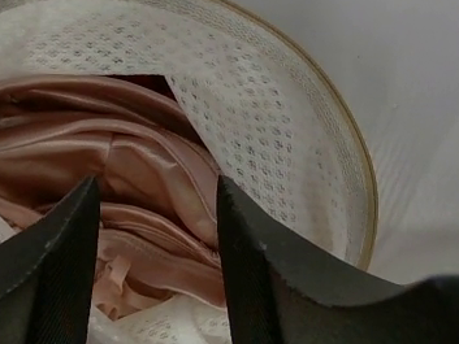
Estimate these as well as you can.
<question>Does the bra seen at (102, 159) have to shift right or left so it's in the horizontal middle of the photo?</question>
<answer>Right.</answer>
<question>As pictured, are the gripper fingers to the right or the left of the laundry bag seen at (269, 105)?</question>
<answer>Left.</answer>
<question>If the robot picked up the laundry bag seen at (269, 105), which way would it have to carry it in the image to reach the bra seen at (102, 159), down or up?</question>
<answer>Down.</answer>
